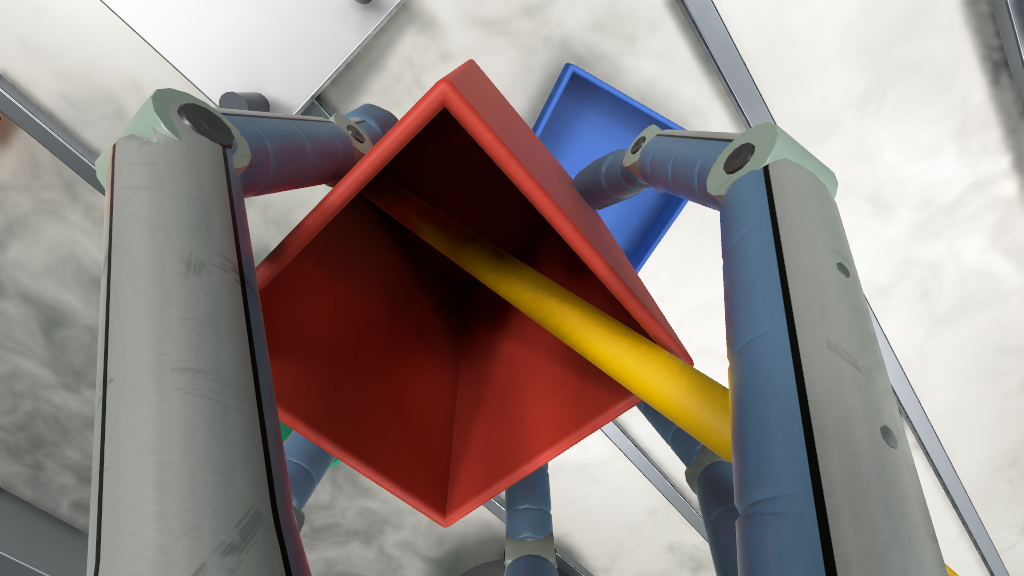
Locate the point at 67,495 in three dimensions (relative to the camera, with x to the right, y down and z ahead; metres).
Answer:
(-0.487, 0.228, 0.514)

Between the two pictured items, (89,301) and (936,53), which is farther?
(89,301)

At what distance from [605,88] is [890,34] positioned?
0.199 metres

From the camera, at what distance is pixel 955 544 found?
558 mm

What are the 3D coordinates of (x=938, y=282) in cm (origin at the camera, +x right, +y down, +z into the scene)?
(36.3, -0.5, 39.9)

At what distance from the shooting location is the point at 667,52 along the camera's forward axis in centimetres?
31.8

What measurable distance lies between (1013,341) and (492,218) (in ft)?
1.733

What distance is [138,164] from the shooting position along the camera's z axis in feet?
0.185

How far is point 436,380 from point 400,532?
49.0cm

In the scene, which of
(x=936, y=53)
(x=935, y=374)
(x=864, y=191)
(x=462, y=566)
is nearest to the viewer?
(x=936, y=53)

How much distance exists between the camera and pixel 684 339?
42.4 cm

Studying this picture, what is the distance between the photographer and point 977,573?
58.4cm

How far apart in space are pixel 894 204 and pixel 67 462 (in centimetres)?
81.4

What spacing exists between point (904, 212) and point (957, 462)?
31.8 cm

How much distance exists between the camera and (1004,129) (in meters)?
0.342

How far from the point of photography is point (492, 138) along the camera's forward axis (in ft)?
0.224

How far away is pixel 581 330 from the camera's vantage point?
0.093 metres

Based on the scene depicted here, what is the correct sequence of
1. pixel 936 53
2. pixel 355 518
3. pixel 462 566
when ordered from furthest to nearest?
pixel 462 566, pixel 355 518, pixel 936 53

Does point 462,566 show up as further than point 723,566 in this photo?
Yes

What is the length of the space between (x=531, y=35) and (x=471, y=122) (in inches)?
11.29

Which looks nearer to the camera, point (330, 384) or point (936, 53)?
point (330, 384)

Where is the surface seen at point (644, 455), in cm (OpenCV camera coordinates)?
(13.4, 17.0, 47.4)

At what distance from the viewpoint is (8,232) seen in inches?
14.78
